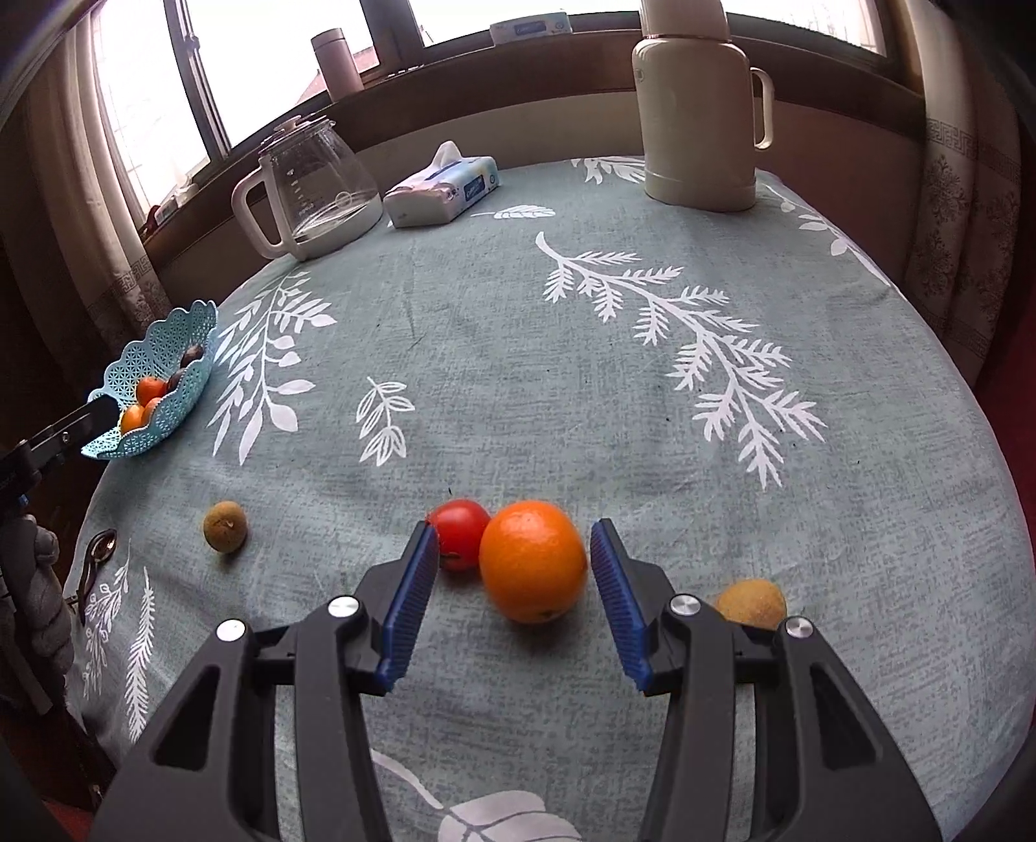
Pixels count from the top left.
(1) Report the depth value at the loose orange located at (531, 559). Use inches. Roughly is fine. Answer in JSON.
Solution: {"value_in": 4}
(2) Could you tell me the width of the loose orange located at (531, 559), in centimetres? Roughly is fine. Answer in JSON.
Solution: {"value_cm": 3}
